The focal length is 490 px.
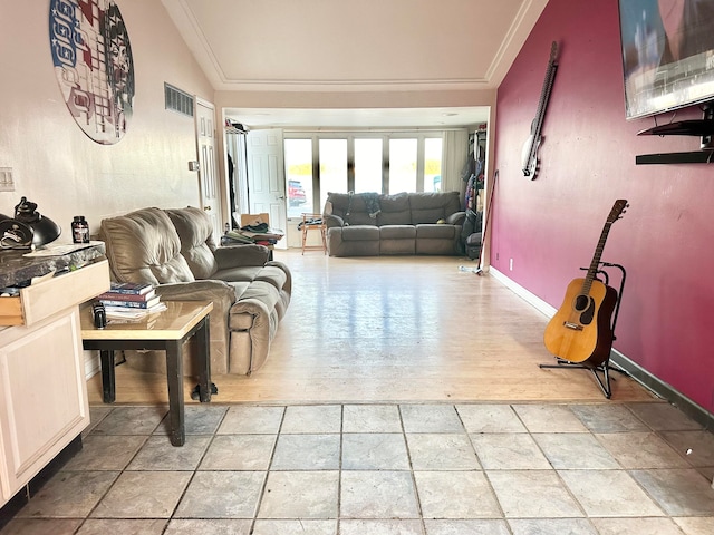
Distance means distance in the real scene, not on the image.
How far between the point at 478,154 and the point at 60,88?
250 inches

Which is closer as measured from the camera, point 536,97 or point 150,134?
point 150,134

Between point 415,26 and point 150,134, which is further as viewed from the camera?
point 415,26

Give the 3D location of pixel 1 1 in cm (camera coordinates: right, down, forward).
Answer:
(-157, -118, 218)

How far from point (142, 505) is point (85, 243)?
104 centimetres

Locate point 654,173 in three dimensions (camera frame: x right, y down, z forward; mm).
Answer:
(1642, -521, 2721)

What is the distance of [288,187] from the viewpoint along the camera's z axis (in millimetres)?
8594

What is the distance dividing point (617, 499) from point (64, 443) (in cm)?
208

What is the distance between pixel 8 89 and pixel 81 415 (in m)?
1.51

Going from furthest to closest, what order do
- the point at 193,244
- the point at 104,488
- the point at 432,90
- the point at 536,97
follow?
the point at 432,90, the point at 536,97, the point at 193,244, the point at 104,488

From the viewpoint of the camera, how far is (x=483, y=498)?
1.81 m

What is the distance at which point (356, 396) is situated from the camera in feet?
8.72

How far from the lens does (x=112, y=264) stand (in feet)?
8.99

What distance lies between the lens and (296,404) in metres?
2.57

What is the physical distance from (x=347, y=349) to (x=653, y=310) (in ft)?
6.09

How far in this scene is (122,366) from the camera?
9.93 ft

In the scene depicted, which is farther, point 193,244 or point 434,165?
point 434,165

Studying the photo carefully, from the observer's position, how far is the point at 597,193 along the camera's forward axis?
3365 mm

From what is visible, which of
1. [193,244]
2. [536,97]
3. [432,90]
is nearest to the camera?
[193,244]

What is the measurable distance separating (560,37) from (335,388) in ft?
10.8

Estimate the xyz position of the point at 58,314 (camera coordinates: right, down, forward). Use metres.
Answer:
(-1.10, 0.17, 1.81)

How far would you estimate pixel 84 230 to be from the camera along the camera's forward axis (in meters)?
2.07

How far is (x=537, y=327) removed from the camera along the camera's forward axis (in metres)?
3.88
